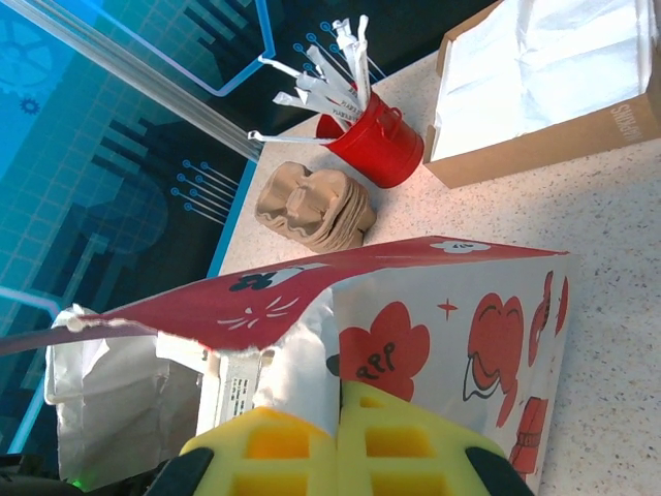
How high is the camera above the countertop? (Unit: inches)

14.0 inches.

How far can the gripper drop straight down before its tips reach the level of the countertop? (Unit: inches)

11.3 inches.

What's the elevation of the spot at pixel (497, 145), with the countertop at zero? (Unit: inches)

2.0 inches.

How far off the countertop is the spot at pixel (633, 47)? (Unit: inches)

1.6 inches.

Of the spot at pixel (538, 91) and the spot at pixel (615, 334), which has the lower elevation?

The spot at pixel (615, 334).

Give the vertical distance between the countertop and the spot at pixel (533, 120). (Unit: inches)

1.9 inches.

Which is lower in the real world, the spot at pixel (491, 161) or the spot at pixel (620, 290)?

The spot at pixel (620, 290).

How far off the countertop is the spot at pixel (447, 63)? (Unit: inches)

1.8 inches.

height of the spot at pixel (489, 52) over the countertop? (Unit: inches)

1.9 inches.

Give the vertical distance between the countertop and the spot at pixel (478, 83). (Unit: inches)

1.7 inches.

